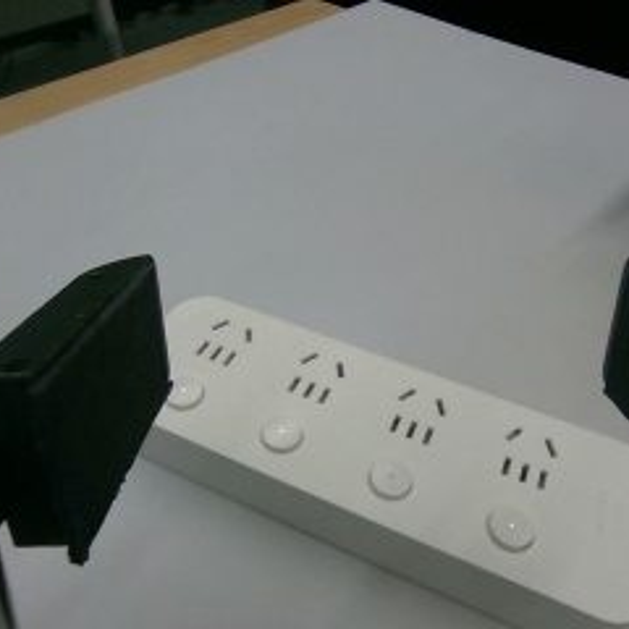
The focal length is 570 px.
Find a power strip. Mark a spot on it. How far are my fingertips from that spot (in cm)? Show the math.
Where the fingertips would meet: at (396, 324), depth ≈ 11.2 cm
Power strip: at (486, 499), depth ≈ 19.3 cm
Ahead = object depth - fingertip depth = 19.3 - 11.2 = 8.1 cm
Right of the fingertips ≈ 3.8 cm
Down from the fingertips ≈ 6.1 cm
Total distance = √(ahead² + right² + down²) = √(8.1² + 3.8² + 6.1²) = 10.8 cm
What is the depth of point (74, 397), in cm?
7.3
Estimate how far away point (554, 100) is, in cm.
48.5
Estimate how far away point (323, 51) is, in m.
0.547
